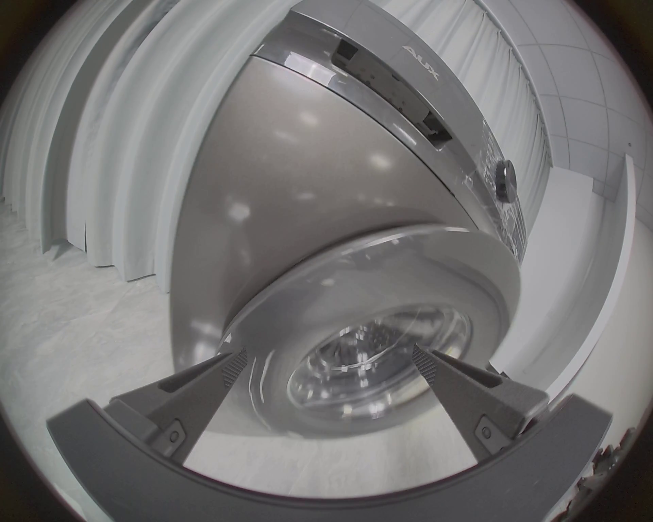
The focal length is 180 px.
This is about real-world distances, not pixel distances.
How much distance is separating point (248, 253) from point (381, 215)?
0.114m

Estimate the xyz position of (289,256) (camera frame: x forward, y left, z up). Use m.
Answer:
(0.143, 0.030, 0.003)

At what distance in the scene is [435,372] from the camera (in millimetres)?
67

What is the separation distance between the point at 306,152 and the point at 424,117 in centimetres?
10.6

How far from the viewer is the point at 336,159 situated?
11.6 cm

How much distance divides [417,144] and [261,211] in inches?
5.39

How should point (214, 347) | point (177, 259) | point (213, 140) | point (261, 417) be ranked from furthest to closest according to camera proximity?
point (261, 417) > point (214, 347) > point (177, 259) > point (213, 140)

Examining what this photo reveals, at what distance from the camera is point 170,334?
0.482ft

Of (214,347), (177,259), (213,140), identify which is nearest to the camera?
(213,140)

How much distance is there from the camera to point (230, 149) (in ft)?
0.319

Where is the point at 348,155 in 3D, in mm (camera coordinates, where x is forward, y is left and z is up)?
(116, -16, 76)

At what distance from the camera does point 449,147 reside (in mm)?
124

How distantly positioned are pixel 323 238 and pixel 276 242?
3.8 centimetres

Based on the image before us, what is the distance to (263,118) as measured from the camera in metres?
0.093

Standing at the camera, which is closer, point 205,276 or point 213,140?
point 213,140

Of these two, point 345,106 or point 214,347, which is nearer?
point 345,106

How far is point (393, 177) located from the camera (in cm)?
13.1

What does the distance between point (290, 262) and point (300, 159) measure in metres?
0.080

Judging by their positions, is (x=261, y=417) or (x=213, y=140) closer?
(x=213, y=140)

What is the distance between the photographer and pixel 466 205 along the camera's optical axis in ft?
0.526

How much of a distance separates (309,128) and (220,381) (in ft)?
0.515

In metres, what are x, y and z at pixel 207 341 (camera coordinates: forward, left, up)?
(0.160, 0.128, -0.088)

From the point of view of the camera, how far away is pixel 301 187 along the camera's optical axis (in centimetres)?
12.0
